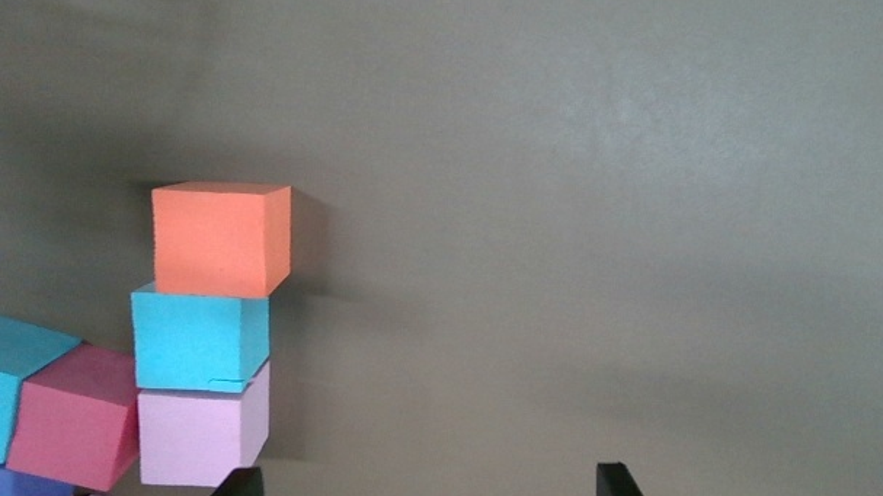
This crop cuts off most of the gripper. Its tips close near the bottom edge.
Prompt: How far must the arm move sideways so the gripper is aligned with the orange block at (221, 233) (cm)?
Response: left 12.5 centimetres

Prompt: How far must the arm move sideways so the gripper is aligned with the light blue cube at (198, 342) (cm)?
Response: left 14.5 centimetres

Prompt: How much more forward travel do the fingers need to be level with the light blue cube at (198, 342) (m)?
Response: 0.164 metres

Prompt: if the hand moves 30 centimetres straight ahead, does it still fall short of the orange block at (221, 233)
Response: no

